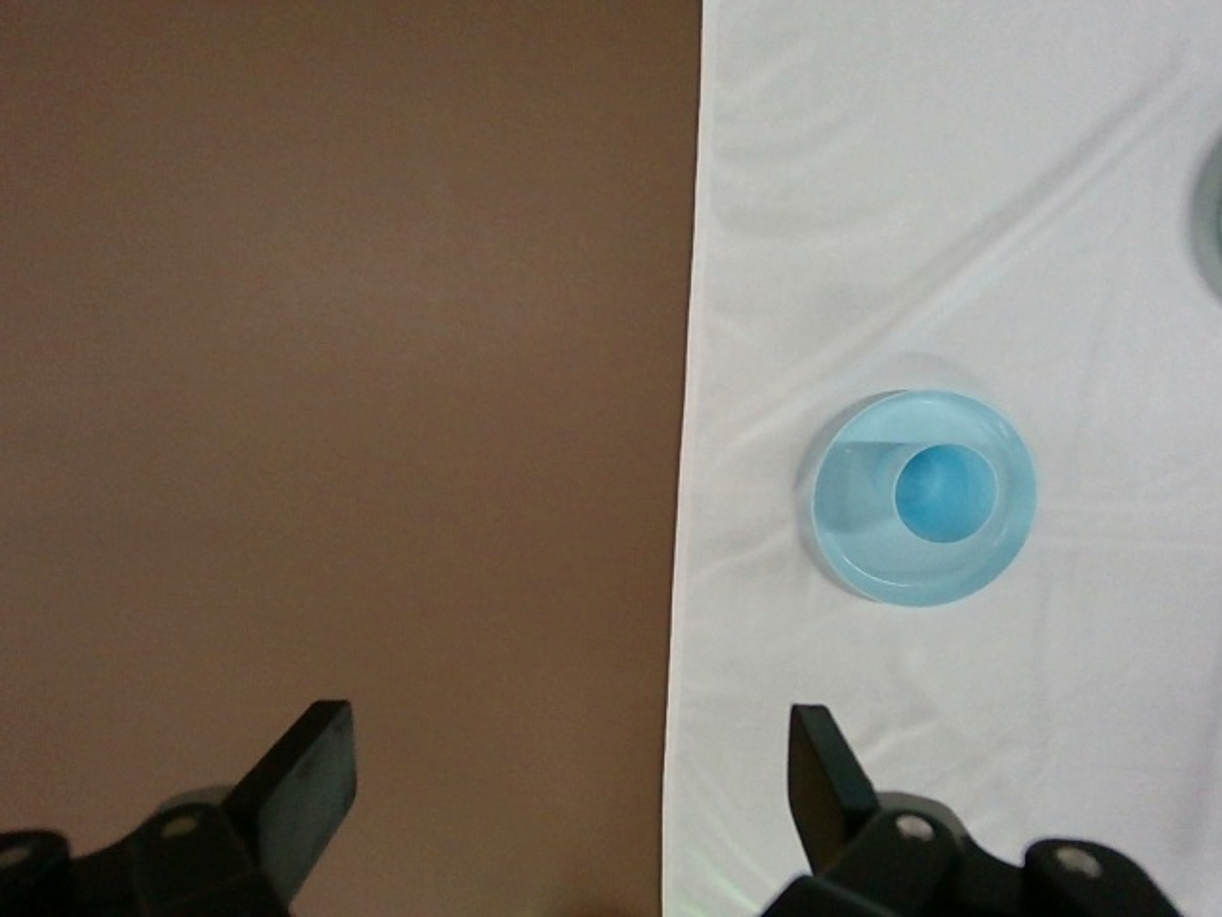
Would the plate near (860, 551) be too wide to fit between fingers spread 90 mm apart? Yes.
is the cup more than 260 mm across No.
